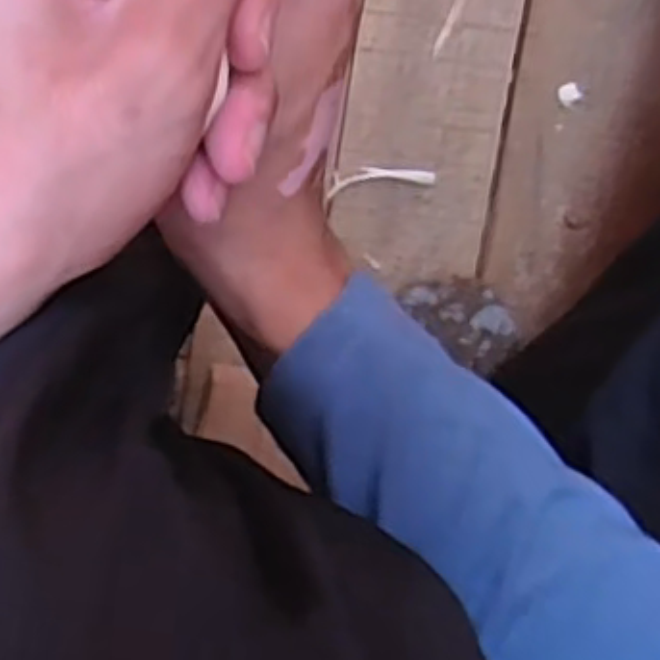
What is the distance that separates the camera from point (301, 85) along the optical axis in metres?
0.28

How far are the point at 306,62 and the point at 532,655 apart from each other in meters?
0.17

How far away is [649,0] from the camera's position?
1.902ft

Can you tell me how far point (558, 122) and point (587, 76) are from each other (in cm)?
2.8

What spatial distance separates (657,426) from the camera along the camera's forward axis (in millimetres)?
451

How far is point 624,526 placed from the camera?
1.127 ft

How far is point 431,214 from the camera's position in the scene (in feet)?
1.90

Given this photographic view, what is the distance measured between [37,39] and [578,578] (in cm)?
21.2

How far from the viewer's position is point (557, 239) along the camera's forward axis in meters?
0.60

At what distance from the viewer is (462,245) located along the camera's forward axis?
22.87 inches

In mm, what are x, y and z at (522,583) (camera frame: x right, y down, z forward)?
(52, 69, 315)

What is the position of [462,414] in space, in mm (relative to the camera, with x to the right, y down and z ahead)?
(37, 23, 320)

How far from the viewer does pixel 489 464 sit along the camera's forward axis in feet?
1.04

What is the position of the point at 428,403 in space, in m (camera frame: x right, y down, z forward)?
(0.027, 0.020, 0.315)

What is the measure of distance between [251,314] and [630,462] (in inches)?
8.45

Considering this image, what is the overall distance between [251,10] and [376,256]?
0.37m

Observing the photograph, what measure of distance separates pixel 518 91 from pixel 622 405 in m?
0.21

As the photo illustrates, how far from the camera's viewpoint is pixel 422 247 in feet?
1.92
